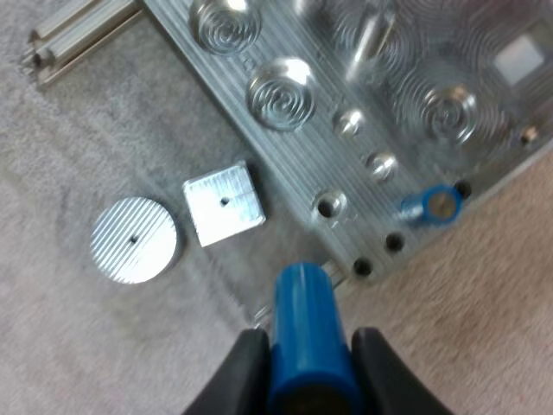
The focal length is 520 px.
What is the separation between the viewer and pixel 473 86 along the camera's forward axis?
0.959 feet

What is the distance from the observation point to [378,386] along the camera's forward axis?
0.084 m

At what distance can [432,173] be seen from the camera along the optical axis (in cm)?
29.0

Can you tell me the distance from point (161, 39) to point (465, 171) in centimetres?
21.1

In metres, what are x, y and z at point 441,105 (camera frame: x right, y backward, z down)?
(0.087, -0.292, -0.061)

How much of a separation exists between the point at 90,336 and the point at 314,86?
211 mm

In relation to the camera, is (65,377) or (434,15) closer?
(434,15)

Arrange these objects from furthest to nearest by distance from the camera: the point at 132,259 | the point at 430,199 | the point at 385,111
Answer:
the point at 132,259 > the point at 385,111 > the point at 430,199

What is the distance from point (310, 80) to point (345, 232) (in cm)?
8.6

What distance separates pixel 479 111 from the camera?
29.2 centimetres

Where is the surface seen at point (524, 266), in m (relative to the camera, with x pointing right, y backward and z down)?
(0.158, -0.346, 0.033)

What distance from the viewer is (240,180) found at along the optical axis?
31.8 cm

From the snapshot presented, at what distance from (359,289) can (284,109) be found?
12.8 cm

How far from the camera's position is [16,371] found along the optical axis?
0.338 m

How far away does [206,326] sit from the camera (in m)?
0.342

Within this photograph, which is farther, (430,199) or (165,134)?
(165,134)

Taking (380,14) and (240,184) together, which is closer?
(380,14)

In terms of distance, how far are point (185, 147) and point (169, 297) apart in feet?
0.325

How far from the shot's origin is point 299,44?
0.293 m

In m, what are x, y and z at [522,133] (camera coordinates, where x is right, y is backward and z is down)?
(0.132, -0.292, -0.045)

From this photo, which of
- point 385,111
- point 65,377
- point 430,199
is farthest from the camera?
point 65,377

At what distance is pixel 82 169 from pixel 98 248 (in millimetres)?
61

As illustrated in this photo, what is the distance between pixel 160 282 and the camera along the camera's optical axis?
13.49 inches
